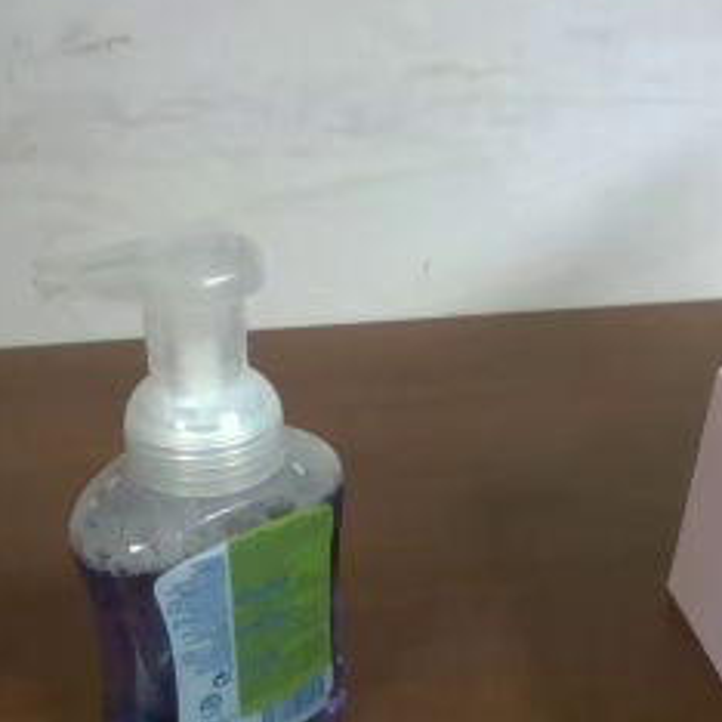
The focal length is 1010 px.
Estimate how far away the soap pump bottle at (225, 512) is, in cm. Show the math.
Real size ~ 7.2 cm
Opposite edges: (71, 536), (339, 496)
Size in the image = sqrt((339 - 71)**2 + (536 - 496)**2) = 271 px
Distance = focal length * real size / size in the image = 1010 * 7.2 / 271 = 26.8 cm
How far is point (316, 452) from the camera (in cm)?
27.6
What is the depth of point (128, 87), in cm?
54.1
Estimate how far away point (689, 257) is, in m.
0.611
